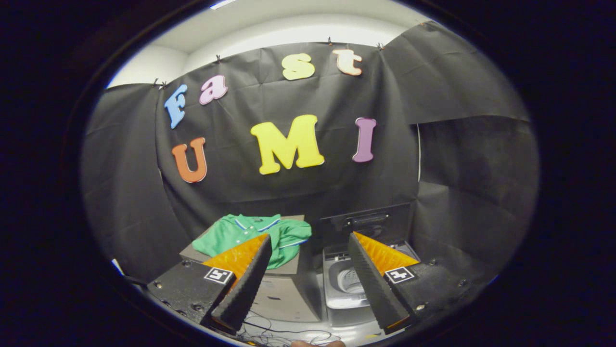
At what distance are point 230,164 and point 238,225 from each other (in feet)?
1.593

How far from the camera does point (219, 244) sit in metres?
0.343

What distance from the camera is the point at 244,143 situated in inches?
30.45

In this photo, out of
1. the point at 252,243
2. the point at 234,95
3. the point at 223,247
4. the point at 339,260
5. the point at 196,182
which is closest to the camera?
the point at 252,243

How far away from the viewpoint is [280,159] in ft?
2.636

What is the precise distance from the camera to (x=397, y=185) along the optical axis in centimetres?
86.9

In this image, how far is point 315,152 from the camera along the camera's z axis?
0.806 m

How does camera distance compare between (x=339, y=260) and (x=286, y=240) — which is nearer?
(x=286, y=240)

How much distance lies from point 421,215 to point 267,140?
1.031m

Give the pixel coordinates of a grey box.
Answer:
[284,294]

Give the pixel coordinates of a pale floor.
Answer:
[346, 332]

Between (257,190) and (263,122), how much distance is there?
43.9 cm

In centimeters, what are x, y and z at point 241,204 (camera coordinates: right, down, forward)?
(-44.0, 20.2, 88.3)

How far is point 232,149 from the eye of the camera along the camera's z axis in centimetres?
77.7

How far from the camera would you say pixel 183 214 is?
0.816 meters

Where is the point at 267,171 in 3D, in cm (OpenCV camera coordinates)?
(-24.2, -2.8, 82.0)

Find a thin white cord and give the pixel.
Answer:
[419,152]

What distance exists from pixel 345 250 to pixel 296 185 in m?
0.484

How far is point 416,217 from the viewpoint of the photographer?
0.796 meters

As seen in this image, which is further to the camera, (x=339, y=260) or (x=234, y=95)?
(x=234, y=95)
